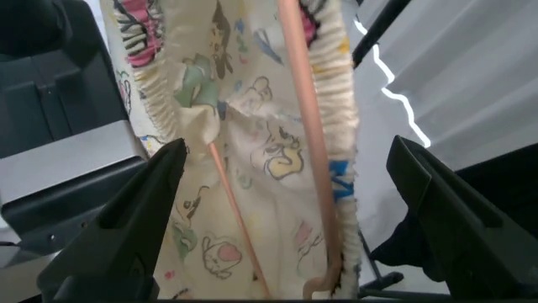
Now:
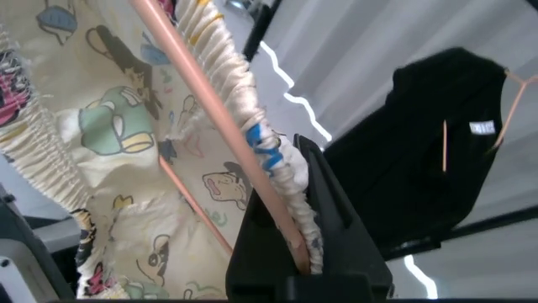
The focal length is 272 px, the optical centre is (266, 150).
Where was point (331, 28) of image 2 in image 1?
[456, 18]
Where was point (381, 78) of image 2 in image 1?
[515, 83]
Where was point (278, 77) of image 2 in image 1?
[379, 69]
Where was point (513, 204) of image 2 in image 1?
out of view
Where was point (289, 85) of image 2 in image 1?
[389, 80]
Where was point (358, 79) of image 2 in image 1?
[481, 81]
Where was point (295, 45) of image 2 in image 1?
[404, 35]
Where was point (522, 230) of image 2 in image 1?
out of view
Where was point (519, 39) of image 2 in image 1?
out of view
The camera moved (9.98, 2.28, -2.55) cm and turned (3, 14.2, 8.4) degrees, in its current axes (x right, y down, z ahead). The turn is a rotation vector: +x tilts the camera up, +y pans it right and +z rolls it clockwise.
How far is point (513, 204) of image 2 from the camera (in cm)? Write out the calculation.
Same point in image 1: out of view, so can't triangulate
Depth by eye ~ 103.3 cm
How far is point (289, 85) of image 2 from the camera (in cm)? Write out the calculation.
Same point in image 1: (389, 80)
Lens distortion: small
Without the rotation = (389, 80) rotated by (-3, -14.2, -8.4) degrees = (305, 88)
Shift in x = 305 - 289 = 16 px
Pixels from centre = 305 - 266 = 39 px
Depth = (focal length * move right - pixels from centre * move ahead) / shift = (272 * 9.98 - 39 * (-2.55)) / 16 = (2714.56 - (-99.45)) / 16 = 2814.01 / 16 = 175.9 cm
